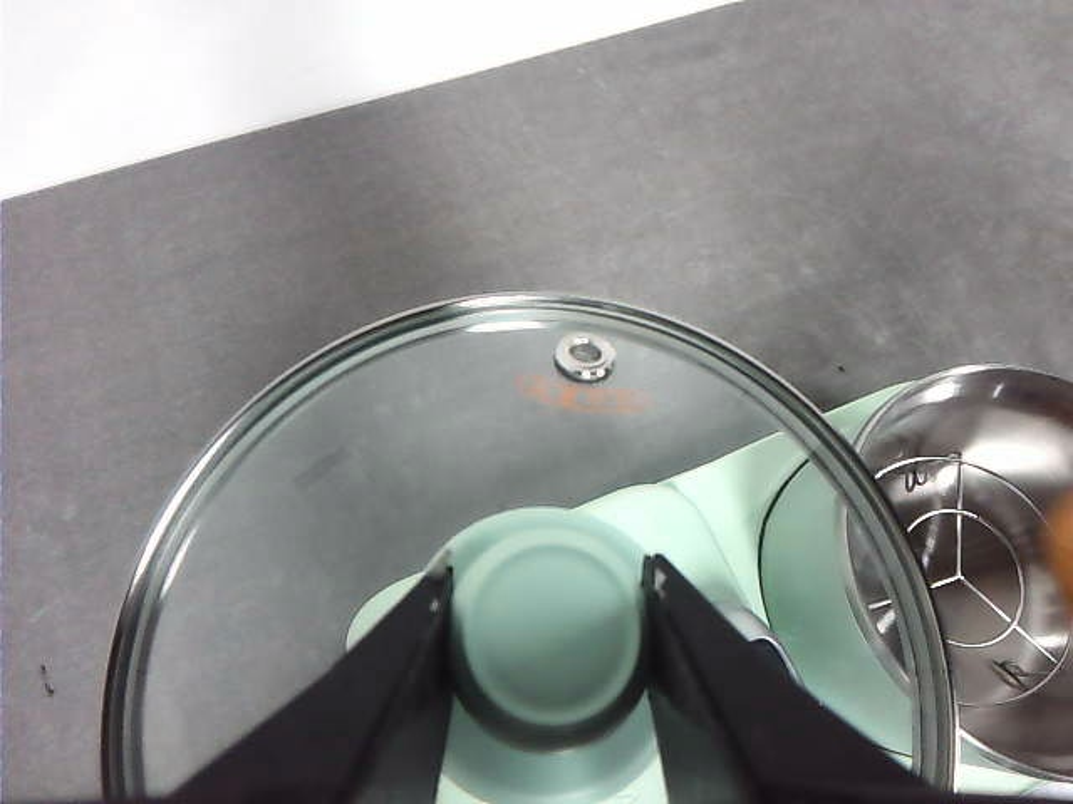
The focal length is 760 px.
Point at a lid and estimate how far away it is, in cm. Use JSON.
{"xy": [594, 431], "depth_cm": 42.5}
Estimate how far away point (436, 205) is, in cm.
48.4
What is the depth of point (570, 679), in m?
0.10
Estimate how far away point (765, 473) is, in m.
0.39
